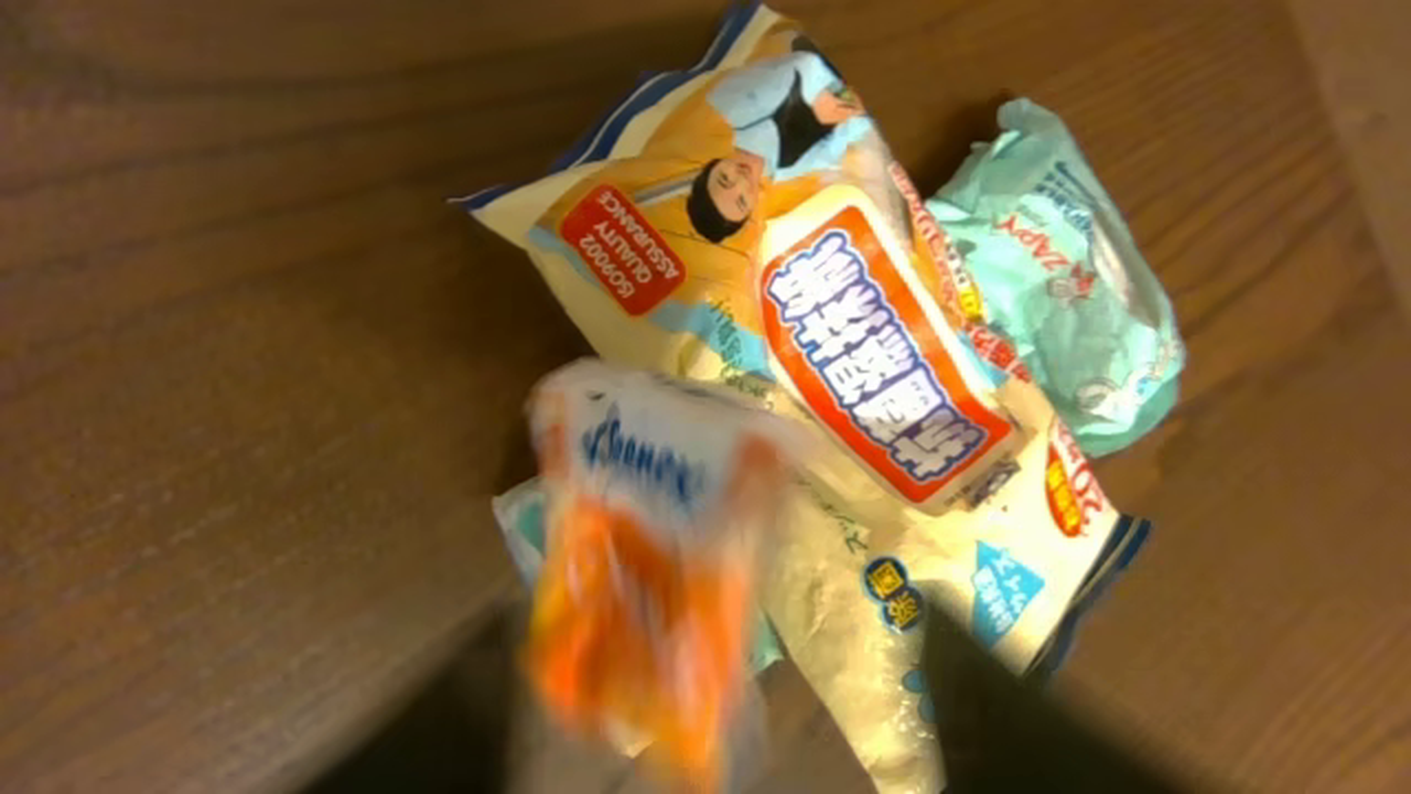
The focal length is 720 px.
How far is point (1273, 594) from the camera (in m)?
0.309
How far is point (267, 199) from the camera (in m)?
0.189
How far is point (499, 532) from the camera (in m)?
0.203
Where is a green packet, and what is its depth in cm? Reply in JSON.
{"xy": [1026, 212], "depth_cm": 24.7}
